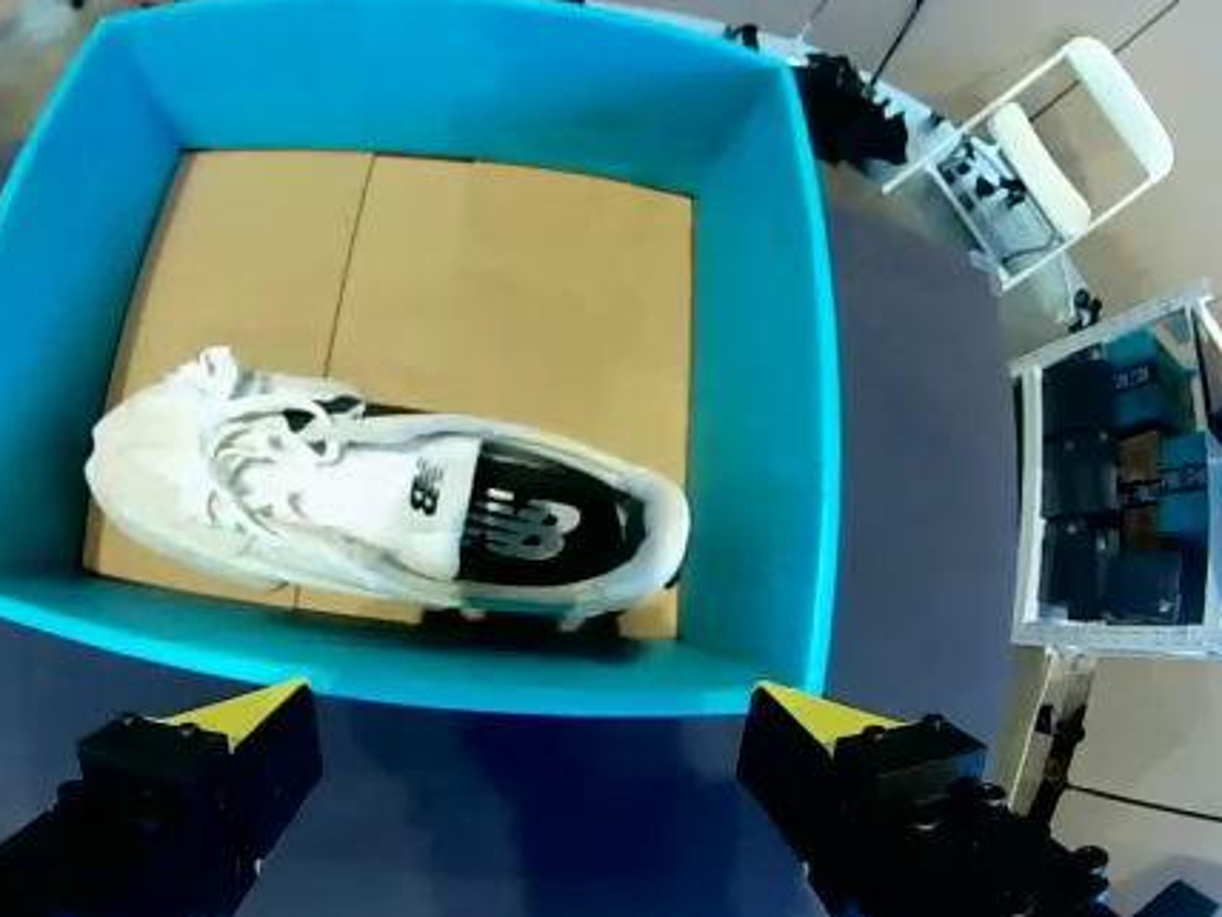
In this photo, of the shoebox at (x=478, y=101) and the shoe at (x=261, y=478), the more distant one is the shoebox.
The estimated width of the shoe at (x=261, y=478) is 7 cm.
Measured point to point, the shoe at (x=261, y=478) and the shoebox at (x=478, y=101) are 24 cm apart.
